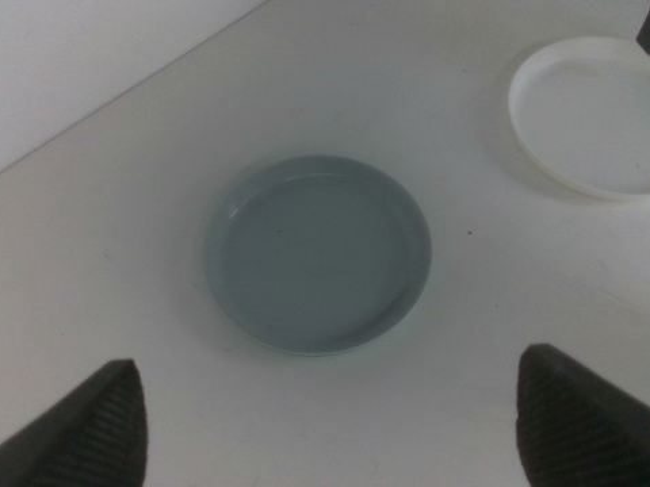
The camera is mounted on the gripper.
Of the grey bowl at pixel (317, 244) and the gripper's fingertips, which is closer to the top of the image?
the grey bowl at pixel (317, 244)
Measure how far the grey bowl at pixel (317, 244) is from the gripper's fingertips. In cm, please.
41.6 centimeters
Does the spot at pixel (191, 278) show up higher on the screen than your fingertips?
yes
